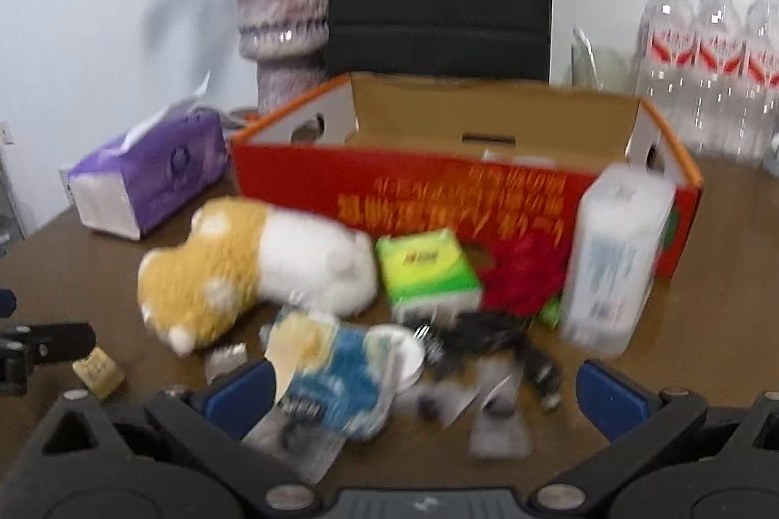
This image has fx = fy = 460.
Which of the green pack seen at (425, 271) or the purple tissue pack seen at (146, 177) sits with a smaller gap to the image's lower border?
A: the purple tissue pack B: the green pack
B
If this photo were rotated 180 degrees, would the purple tissue pack seen at (146, 177) end up to the right or left of the white bottle seen at (611, 258)?
A: right B: left
A
If the arm picks up the small beige block seen at (99, 371) and sets it down on the yellow-and-white plush toy, is its sideways motion in the image rightward?
A: yes B: no
A
Rotating the picture 90 degrees counterclockwise, which would sit farther right, the blue-and-white packet seen at (333, 376) or the yellow-and-white plush toy?
A: the blue-and-white packet B: the yellow-and-white plush toy
A
If an outpainting tool extended the scene outward past the yellow-and-white plush toy, away from the green pack seen at (425, 271), which border would grow, right or left?
A: right B: left
B
If the purple tissue pack seen at (146, 177)'s image x-coordinate (increasing rightward) were mistakenly reported using the green pack seen at (425, 271)'s, would the value be too large or too small?
A: too small B: too large
B
